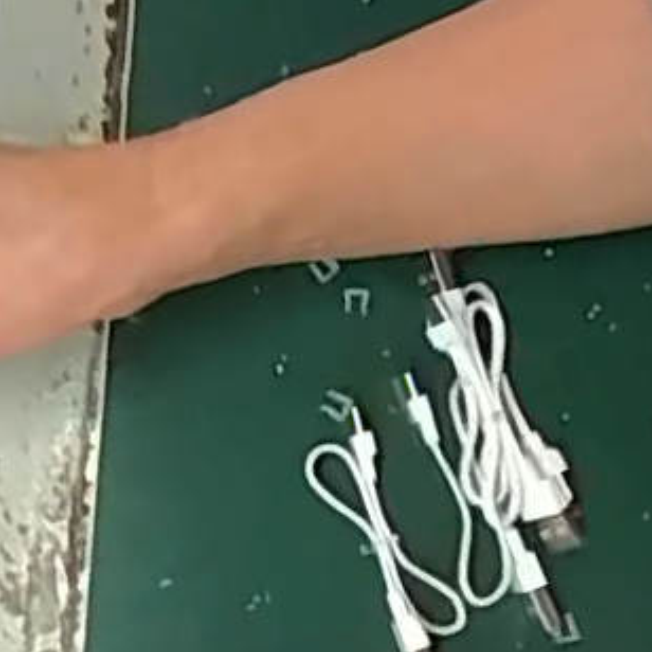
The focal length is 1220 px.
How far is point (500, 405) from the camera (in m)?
0.337
